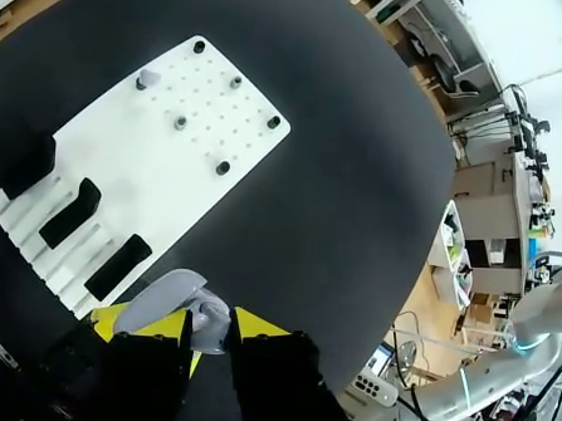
[request] How far into the scene is the point at (239, 211), counting from the camera (inches)? Format: JSON
[reply] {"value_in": 10.2}
[request] How far into the scene is the point at (386, 94), counting from the camera (inches)? Format: JSON
[reply] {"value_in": 16.0}
[request] How far into the scene is the point at (425, 83), counting from the camera (inches)? Format: JSON
[reply] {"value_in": 65.1}
[request] How far into the scene is the point at (411, 357), counting from the camera (inches)? Format: JSON
[reply] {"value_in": 60.1}
[request] How far into the scene is the point at (37, 209), counting from the camera (inches)? Format: JSON
[reply] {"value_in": 6.3}
